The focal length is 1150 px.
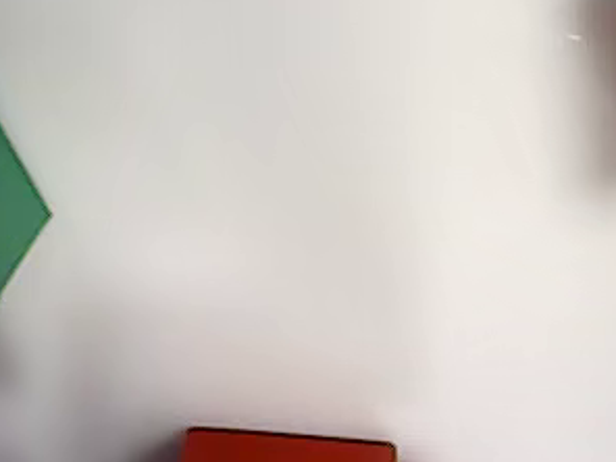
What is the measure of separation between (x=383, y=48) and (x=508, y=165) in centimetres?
1.5

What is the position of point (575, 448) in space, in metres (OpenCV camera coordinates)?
(0.027, 0.021, 0.109)

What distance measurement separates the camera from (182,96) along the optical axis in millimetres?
100

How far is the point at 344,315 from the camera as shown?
10.6cm

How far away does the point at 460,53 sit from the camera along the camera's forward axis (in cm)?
9.7

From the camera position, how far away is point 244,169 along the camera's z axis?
0.334 ft

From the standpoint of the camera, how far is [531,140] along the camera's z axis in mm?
99

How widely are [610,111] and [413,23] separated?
0.76 inches

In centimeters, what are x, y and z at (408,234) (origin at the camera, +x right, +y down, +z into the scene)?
(0.9, 0.0, 10.3)

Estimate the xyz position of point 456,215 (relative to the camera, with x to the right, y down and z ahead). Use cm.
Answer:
(1.3, -0.1, 10.2)

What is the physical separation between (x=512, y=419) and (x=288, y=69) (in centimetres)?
4.0

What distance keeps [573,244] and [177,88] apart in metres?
0.038

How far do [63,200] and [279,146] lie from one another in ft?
0.068

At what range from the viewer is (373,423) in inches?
4.30

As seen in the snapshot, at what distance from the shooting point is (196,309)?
0.349 ft

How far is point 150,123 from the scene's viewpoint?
0.101m

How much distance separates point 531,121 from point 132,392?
0.046m

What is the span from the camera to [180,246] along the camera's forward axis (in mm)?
104
